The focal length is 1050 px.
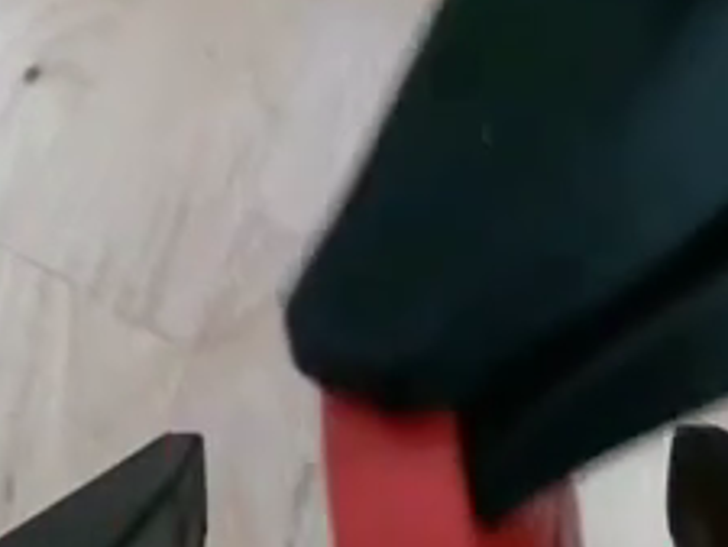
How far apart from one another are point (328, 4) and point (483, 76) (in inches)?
10.31

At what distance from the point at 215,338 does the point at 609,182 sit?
0.603ft

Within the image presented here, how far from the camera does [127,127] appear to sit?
0.810 ft

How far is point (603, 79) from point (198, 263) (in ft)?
0.632

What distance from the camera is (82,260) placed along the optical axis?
222 mm

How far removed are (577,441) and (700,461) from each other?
0.152ft

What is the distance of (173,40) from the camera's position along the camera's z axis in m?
0.268

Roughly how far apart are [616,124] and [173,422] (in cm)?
17.5

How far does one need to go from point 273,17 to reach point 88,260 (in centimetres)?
10.4

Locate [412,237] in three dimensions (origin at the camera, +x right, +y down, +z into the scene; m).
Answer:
(0.002, -0.002, 0.054)

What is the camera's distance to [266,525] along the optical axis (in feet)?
0.709

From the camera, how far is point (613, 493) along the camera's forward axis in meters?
0.275

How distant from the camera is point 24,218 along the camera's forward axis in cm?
22.0

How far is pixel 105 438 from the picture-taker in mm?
206

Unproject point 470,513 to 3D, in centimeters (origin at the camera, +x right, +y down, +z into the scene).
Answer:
(0.6, 1.3, 5.9)

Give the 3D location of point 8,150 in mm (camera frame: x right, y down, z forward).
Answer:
(-77, -27, 226)

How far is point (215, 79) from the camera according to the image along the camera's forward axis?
0.883 ft

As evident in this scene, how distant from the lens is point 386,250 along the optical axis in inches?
2.14
